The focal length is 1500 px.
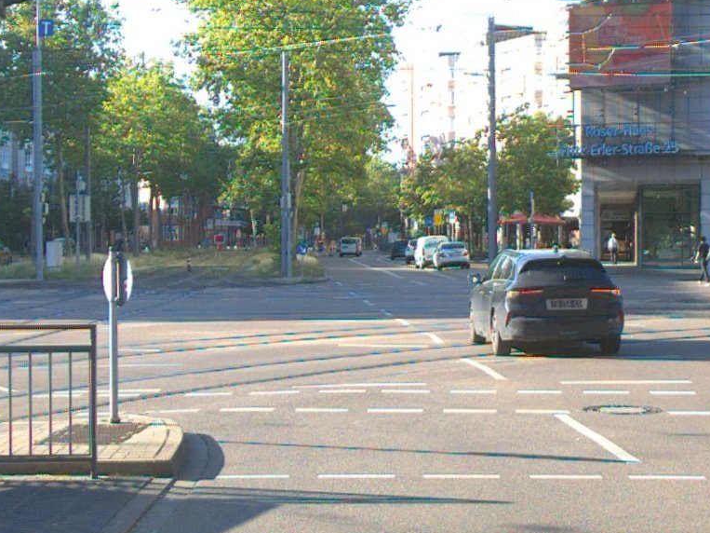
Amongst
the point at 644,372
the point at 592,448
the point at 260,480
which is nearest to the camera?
the point at 260,480

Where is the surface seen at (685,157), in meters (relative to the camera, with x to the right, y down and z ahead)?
(13.89, -4.34, 62.55)

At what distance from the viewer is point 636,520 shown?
8464 mm

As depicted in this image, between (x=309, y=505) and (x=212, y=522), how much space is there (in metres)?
0.66

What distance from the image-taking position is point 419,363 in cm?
1969

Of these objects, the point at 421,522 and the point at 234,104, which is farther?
the point at 234,104

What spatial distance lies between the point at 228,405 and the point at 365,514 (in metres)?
6.14

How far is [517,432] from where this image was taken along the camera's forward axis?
1240cm

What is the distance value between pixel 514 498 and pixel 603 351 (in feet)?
39.1

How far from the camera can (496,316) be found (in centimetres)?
2127

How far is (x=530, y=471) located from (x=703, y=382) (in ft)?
22.9

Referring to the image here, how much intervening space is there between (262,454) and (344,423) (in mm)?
2053

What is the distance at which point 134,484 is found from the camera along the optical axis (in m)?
9.75

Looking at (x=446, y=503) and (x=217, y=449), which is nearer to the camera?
(x=446, y=503)

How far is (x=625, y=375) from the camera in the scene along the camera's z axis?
57.5ft

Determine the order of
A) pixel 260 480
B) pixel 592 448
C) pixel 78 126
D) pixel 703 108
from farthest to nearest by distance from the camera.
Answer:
pixel 78 126 → pixel 703 108 → pixel 592 448 → pixel 260 480

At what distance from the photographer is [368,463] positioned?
1068 cm

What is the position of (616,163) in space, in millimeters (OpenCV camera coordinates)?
(11179, -4197, 63754)

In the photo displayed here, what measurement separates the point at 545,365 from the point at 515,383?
2215 mm

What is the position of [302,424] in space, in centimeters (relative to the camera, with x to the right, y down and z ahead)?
(-45, 129, 1300)

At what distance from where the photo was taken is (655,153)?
62064mm

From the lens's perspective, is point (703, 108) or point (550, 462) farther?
point (703, 108)

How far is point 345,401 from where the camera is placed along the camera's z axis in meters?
15.0
